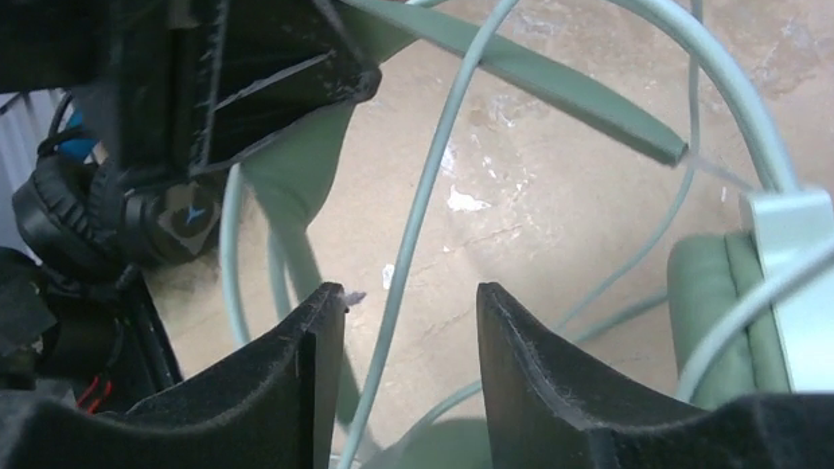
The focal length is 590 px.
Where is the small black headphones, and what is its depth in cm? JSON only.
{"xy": [101, 230], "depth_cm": 38.7}
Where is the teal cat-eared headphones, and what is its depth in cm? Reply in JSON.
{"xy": [787, 299], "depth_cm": 12.2}
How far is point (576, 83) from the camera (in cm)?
15.4
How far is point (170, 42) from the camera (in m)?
0.125
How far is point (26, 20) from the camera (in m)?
0.109
